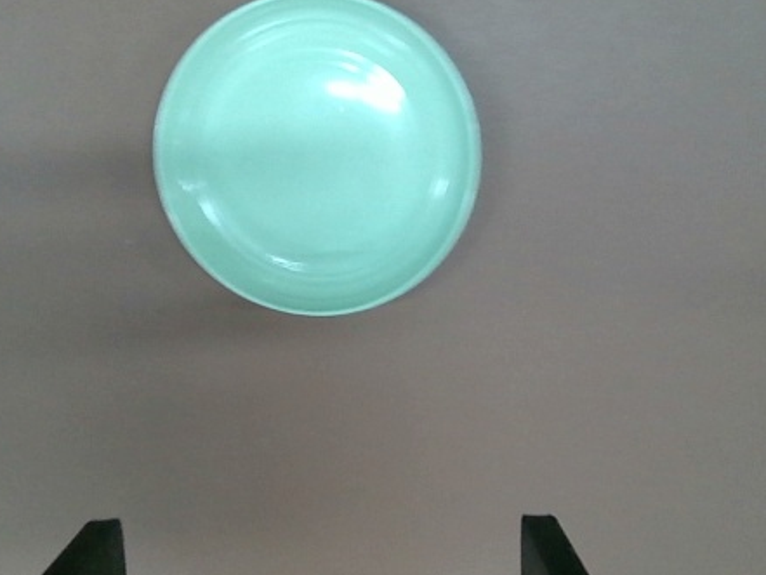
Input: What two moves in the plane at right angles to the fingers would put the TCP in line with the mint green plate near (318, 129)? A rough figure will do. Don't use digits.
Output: One inch to the left / five inches up
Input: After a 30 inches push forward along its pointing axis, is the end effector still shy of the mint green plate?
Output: Nope
